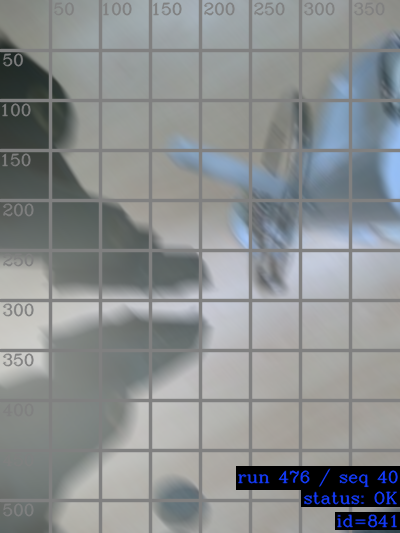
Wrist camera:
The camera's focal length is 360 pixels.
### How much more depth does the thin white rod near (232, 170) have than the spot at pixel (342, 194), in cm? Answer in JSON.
{"estimate_cm": 3.1}

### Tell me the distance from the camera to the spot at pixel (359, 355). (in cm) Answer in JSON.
{"estimate_cm": 31.8}

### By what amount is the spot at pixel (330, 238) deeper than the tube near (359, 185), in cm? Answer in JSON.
{"estimate_cm": 24.4}

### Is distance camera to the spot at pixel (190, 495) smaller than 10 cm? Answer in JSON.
{"estimate": false}

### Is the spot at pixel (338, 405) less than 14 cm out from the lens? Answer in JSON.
{"estimate": false}

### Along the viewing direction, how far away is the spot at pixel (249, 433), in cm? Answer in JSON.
{"estimate_cm": 33.2}

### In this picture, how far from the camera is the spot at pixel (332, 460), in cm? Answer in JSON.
{"estimate_cm": 32.9}

